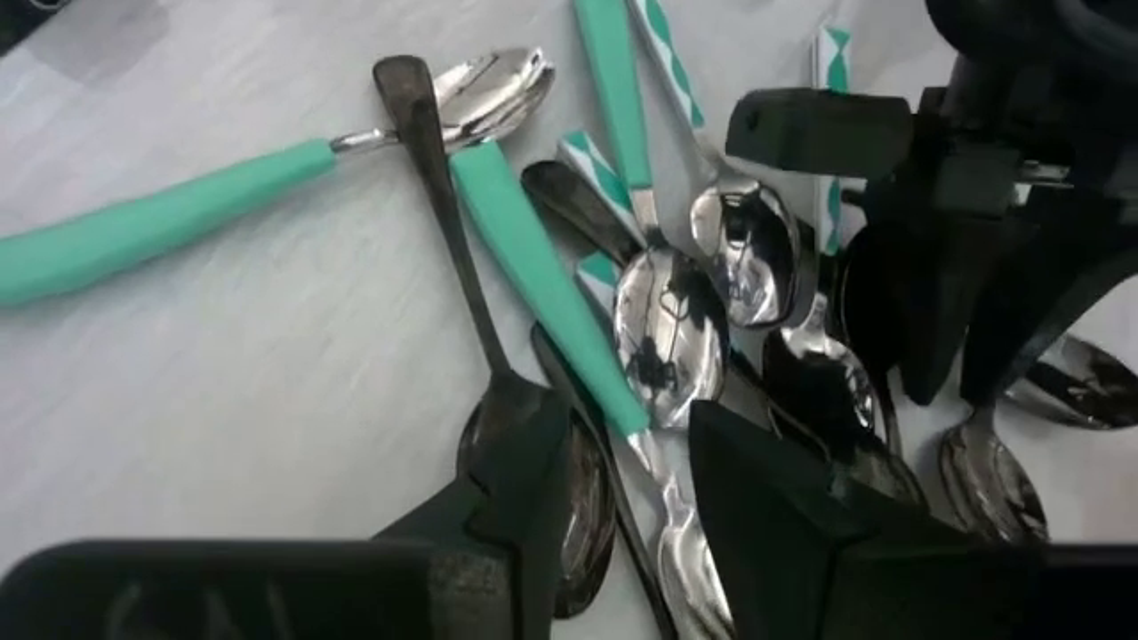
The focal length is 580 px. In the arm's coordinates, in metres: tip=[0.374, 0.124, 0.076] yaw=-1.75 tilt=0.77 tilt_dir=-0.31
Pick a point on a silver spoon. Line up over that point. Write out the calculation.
Silver spoon: pixel (1076, 390)
Going straight down, the gripper lands at: (578, 474)
Error right in the picture ≈ 0.179 m
Error up in the picture ≈ 0.031 m
Picture right, in the arm's axes = (cos(yaw), sin(yaw)) = (cos(-1.75), sin(-1.75)) = (-0.178, -0.984)
Picture up, in the arm's axes = (-sin(yaw), cos(yaw)) = (0.984, -0.178)
Move = error right × picture right + error up × picture up = 0.179 × (-0.178, -0.984) + 0.031 × (0.984, -0.178) = (-0.001, -0.182) m
Target = tip + move = (0.374, 0.124) + (-0.001, -0.182) = (0.373, -0.058) m
Length of the move = √((-0.001)² + (-0.182)²) = 0.182 m
Lined up already (within 0.02 m)? 0.182 ≥ 0.02, so no
